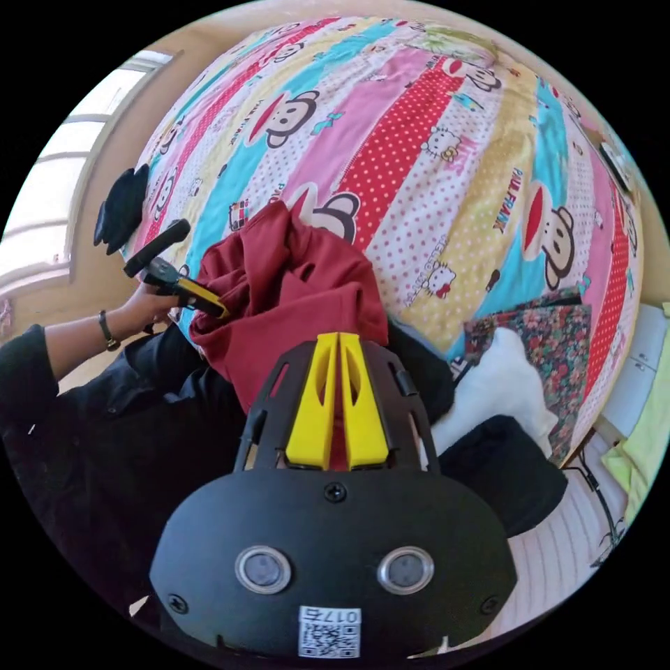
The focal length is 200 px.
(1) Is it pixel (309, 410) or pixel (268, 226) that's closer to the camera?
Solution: pixel (309, 410)
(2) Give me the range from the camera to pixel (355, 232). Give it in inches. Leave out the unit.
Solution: 11.8
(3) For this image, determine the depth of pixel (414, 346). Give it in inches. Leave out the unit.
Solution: 10.9
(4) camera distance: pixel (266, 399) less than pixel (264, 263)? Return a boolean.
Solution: true
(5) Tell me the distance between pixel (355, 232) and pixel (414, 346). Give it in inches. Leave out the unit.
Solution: 8.2
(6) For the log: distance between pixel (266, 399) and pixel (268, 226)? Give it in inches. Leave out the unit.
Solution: 12.1
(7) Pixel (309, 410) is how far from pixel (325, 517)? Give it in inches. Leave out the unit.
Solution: 1.6
